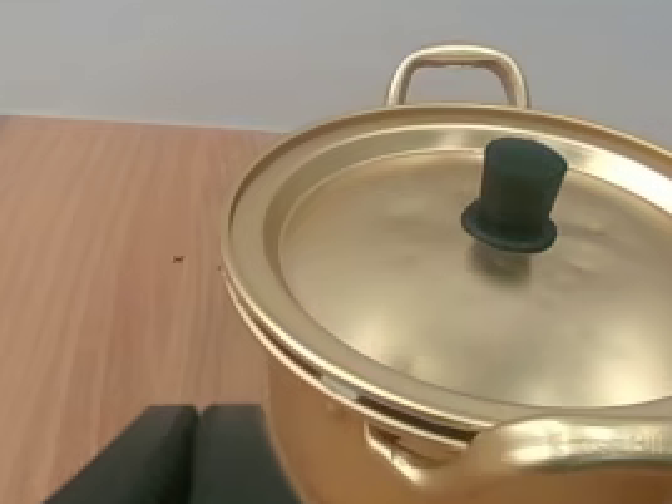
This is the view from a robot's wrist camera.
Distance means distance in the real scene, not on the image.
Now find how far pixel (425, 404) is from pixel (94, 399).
5.6 in
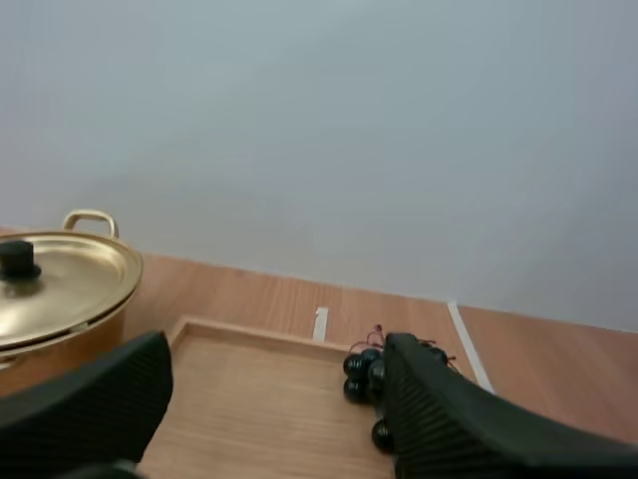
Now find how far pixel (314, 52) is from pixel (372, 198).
6.6 in
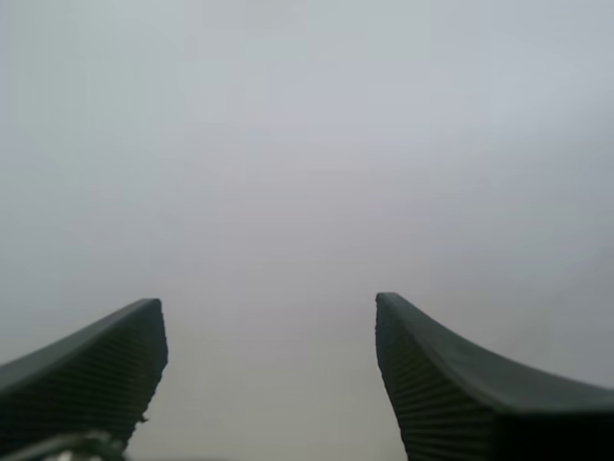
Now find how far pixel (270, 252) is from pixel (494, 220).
11.0 in
